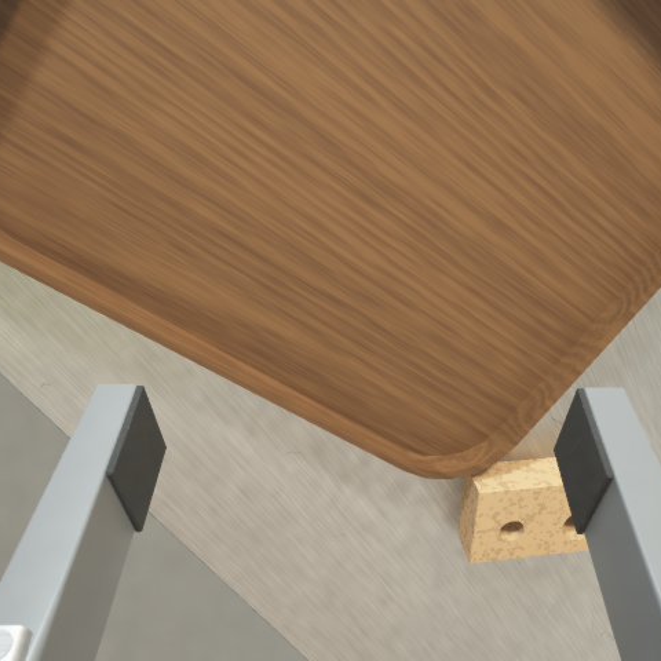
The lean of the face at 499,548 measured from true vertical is 90°.
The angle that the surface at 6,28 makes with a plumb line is 90°.
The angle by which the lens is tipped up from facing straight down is 26°.
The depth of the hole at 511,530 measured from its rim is 1 centimetre.
